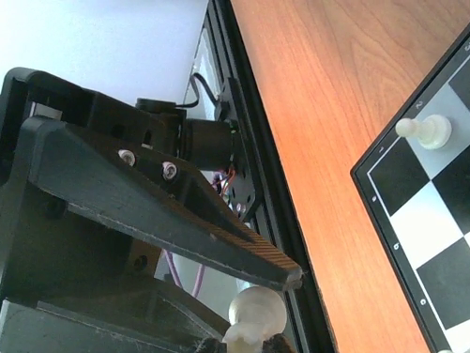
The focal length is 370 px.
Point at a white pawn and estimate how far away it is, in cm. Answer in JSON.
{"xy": [432, 131], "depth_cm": 16.6}
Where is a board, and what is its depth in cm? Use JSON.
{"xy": [453, 208], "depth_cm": 16.4}
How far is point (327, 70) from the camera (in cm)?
28.4
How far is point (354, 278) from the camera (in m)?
0.254
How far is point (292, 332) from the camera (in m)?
0.331
